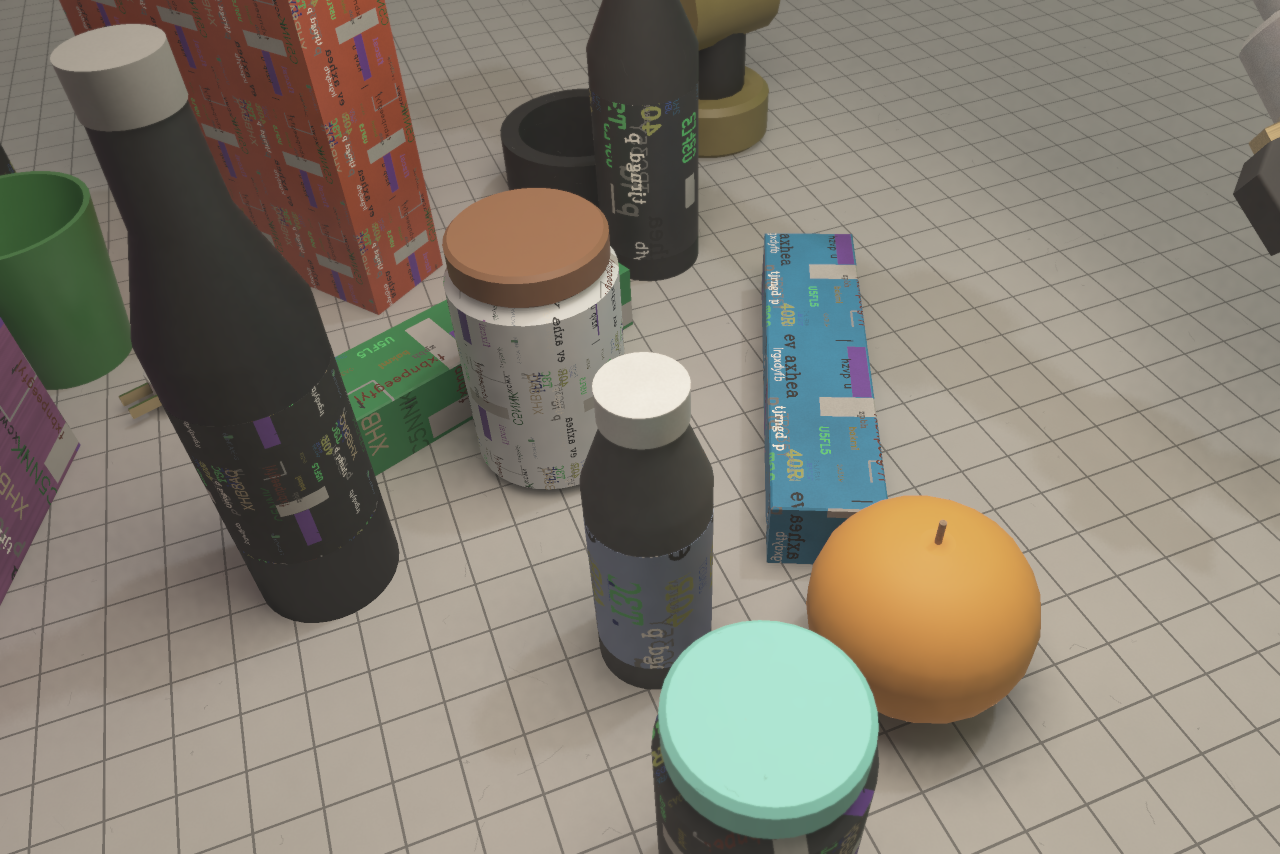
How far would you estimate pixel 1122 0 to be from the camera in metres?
0.817

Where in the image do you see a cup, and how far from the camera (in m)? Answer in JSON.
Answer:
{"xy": [59, 280], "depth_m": 0.480}

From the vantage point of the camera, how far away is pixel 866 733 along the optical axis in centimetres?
24.5

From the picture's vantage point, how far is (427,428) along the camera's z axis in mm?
475

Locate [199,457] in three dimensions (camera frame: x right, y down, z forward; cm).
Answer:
(-15.4, 1.1, 34.6)

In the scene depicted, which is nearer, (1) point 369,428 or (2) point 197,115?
(1) point 369,428

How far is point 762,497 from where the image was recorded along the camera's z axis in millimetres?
450

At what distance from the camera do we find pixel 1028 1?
82.4cm

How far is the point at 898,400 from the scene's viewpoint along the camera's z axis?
49.1 centimetres

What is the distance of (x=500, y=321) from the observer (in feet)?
1.263

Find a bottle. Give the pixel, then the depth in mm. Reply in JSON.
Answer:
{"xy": [231, 339], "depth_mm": 312}

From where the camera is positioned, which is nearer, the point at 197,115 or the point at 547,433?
the point at 547,433

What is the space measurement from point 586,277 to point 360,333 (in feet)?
0.689

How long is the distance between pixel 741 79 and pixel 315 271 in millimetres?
301

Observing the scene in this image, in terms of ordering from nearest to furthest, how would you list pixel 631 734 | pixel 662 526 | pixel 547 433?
pixel 662 526, pixel 631 734, pixel 547 433

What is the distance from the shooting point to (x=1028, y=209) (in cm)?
60.6

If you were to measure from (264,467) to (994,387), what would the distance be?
34.4 centimetres

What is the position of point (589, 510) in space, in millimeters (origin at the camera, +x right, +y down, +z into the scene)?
(-16, 27, 323)

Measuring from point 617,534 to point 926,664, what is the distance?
0.358ft
